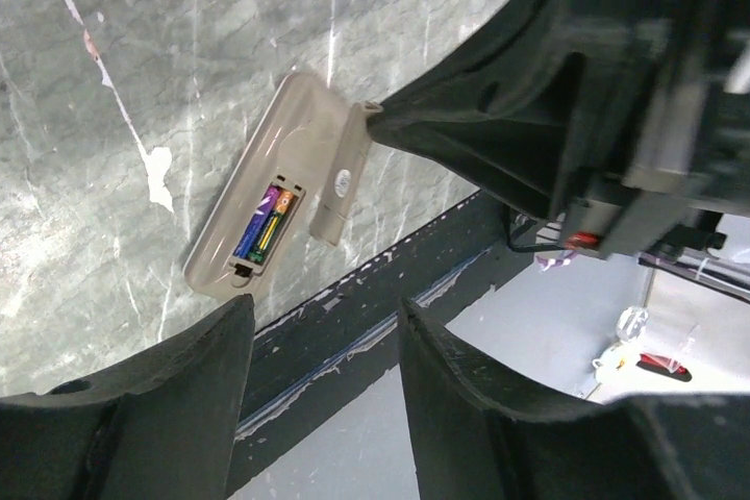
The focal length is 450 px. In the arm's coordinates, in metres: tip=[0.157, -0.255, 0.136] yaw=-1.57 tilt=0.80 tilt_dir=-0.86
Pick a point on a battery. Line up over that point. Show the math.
Battery: at (268, 202)
Where the gripper would land: (187, 212)
Gap right in the picture ~ 0.037 m
Gap up in the picture ~ 0.004 m
Picture right, in the arm's axes = (cos(yaw), sin(yaw)) = (cos(-1.57), sin(-1.57)) = (0.001, -1.000)
Picture up, in the arm's axes = (-sin(yaw), cos(yaw)) = (1.000, 0.001)
Move = gap right * picture right + gap up * picture up = 0.037 * (0.001, -1.000) + 0.004 * (1.000, 0.001) = (0.004, -0.037) m
Target = tip + move = (0.157, -0.255) + (0.004, -0.037) = (0.161, -0.292) m
Length of the move = sqrt(0.004**2 + (-0.037)**2) = 0.037 m
Lined up before moving (within 0.02 m)? 0.037 >= 0.02, so no
